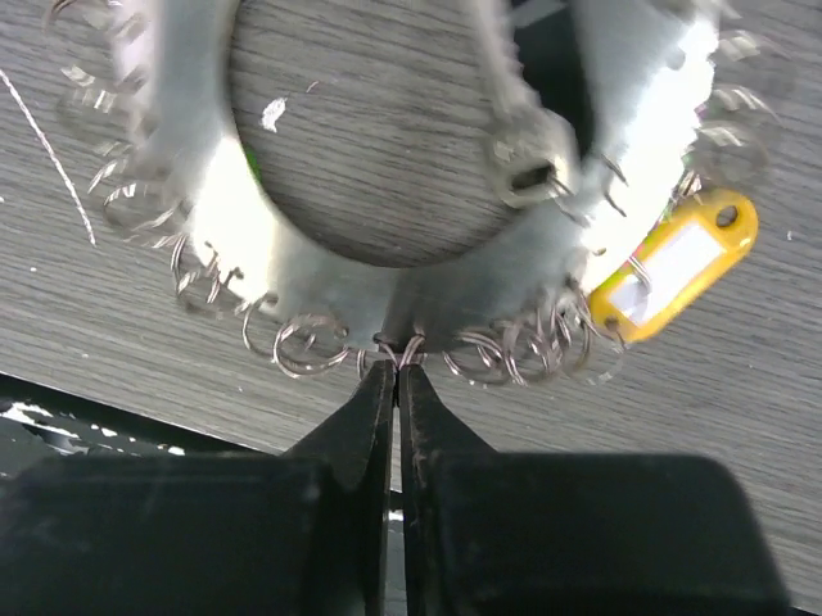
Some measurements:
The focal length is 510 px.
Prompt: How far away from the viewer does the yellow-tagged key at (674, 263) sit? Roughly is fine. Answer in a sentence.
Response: Looking through the camera, the yellow-tagged key at (674, 263) is about 5 inches away.

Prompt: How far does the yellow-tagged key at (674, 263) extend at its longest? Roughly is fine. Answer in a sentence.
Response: In the real world, the longest dimension of the yellow-tagged key at (674, 263) is about 2 inches.

